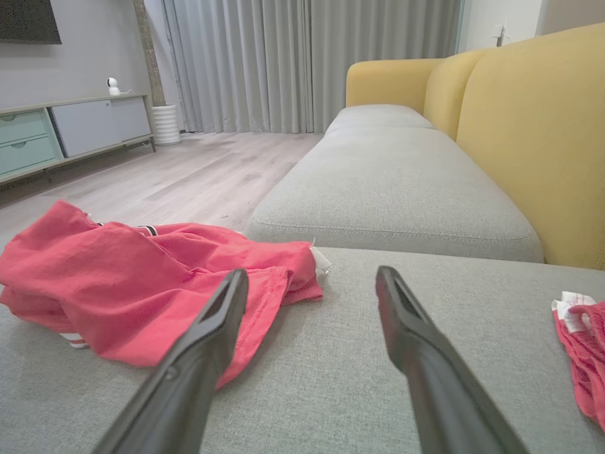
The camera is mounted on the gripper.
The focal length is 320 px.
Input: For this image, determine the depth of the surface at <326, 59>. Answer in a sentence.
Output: The camera is separated from the surface at <326, 59> by 3.39 meters.
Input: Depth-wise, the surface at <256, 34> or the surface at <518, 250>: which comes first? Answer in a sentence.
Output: Of the surface at <518, 250> and the surface at <256, 34>, the one nearer the lens is the surface at <518, 250>.
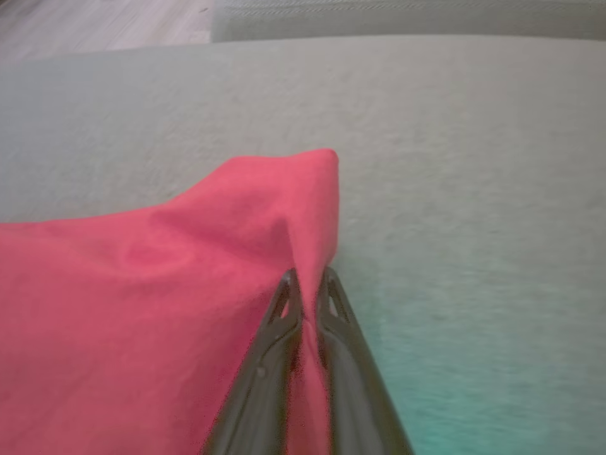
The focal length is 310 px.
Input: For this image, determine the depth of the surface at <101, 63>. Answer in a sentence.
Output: The camera is separated from the surface at <101, 63> by 0.30 meters.
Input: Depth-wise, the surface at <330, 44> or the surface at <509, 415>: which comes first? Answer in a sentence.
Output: Of the surface at <509, 415> and the surface at <330, 44>, the one nearer the lens is the surface at <509, 415>.
